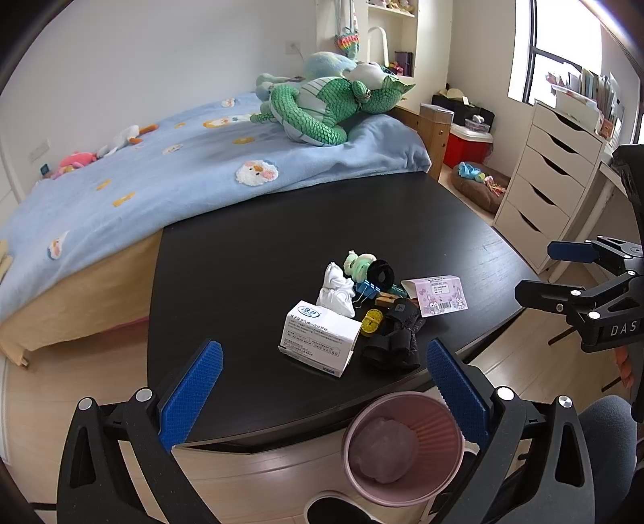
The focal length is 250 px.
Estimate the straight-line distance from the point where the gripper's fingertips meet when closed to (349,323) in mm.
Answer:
99

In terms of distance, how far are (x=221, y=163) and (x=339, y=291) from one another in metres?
0.43

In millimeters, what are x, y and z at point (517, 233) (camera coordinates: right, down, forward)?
(892, -183, 882)

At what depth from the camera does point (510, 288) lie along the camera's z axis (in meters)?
0.30

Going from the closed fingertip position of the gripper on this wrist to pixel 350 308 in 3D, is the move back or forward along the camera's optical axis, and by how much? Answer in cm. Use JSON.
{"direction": "forward", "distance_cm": 11.8}

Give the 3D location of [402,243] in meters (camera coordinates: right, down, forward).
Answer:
(0.116, -0.044, 0.360)

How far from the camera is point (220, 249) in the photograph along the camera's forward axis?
355mm

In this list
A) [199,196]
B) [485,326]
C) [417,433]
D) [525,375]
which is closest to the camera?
[485,326]

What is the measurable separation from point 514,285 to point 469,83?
1.78 m

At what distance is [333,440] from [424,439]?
212 millimetres

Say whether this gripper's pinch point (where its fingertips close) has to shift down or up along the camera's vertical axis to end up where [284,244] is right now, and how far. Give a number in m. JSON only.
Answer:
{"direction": "up", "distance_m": 0.077}

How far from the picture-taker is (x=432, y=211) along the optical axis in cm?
42.1

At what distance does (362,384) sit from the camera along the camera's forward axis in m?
0.23

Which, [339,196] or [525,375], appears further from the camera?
[525,375]

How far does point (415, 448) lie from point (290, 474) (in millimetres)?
294

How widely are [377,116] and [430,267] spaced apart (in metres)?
0.48

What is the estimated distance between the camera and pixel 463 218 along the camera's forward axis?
41.0 cm

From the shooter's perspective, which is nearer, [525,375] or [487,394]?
[487,394]

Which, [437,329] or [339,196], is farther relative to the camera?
[339,196]

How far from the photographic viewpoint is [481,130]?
1192 mm

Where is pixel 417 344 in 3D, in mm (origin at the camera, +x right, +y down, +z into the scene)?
(102, 78, 252)

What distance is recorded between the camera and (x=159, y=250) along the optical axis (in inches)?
14.14

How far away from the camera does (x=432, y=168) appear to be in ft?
1.78

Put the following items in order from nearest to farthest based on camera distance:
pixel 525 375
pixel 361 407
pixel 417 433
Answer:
1. pixel 361 407
2. pixel 417 433
3. pixel 525 375

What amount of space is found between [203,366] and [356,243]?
29.8 cm

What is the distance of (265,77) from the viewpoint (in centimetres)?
59.6

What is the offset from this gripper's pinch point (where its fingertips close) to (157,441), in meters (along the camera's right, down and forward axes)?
(-0.047, 0.013, -0.085)
